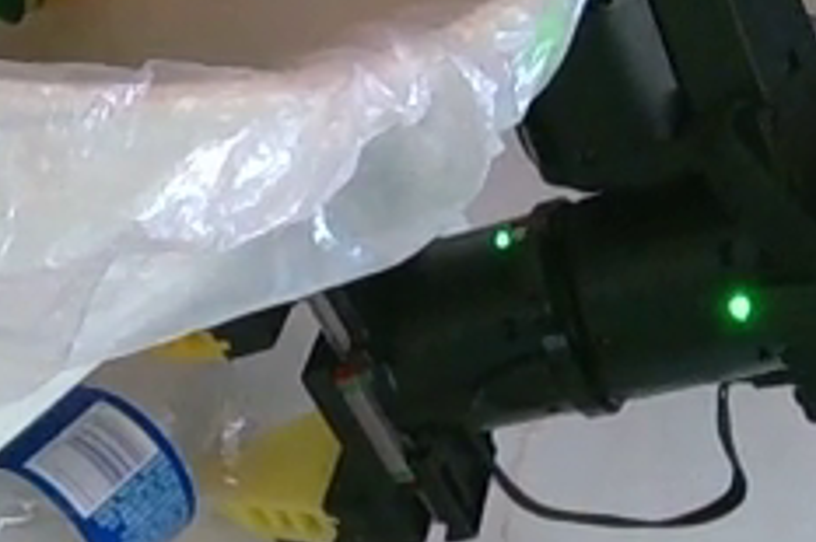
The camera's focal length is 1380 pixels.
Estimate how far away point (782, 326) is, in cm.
31.4
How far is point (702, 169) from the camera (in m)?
0.322
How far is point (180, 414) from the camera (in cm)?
47.9
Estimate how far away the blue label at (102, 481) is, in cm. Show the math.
True size ≈ 3.7 cm
Endpoints: (66, 514), (157, 431)
Size in pixels = √((157 - 66)² + (514 - 431)²) = 123 px
Distance = focal length × true size / size in pixels = 1380 × 3.7 / 123 = 41.5 cm
